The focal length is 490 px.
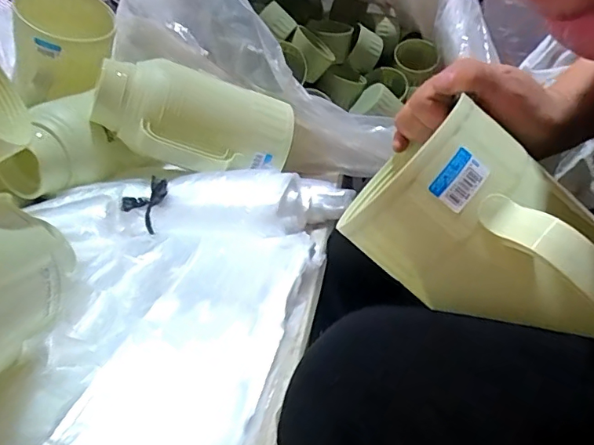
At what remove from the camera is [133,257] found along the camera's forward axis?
0.496 meters

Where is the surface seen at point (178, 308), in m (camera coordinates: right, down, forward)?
(-0.100, 0.072, 0.413)

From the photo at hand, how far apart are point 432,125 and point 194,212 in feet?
0.936

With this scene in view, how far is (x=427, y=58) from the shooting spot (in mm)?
1077

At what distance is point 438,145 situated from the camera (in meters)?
0.304

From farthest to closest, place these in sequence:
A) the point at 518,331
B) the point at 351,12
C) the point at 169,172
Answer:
the point at 351,12 > the point at 169,172 > the point at 518,331

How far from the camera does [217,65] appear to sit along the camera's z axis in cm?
73.5

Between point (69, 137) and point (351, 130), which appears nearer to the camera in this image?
point (69, 137)

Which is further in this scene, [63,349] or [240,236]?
[240,236]

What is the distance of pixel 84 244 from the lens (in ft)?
1.746

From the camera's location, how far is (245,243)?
0.487 m

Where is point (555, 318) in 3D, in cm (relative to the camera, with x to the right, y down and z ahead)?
(16.6, 6.2, 31.5)

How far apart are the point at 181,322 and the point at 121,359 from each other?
0.061 m

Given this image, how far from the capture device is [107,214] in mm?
551

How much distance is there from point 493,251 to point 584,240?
51 millimetres

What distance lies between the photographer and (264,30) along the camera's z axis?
705 mm

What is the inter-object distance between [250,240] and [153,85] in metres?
0.252

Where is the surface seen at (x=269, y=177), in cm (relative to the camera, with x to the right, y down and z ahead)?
(-3.1, -5.0, 54.7)

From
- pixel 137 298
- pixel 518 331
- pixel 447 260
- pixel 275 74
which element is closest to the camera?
pixel 518 331

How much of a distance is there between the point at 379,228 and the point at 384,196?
0.95 inches

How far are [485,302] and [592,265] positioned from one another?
72 millimetres

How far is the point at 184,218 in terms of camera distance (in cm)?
54.6

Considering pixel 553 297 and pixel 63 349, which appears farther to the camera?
pixel 63 349
